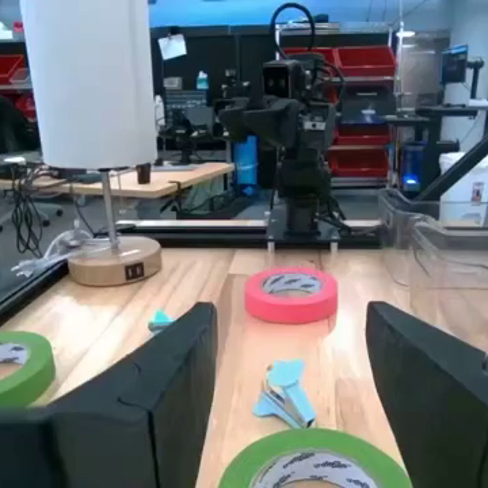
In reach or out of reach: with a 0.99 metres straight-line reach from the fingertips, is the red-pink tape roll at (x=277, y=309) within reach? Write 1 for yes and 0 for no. 1
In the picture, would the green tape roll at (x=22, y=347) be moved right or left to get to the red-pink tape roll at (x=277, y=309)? Right.
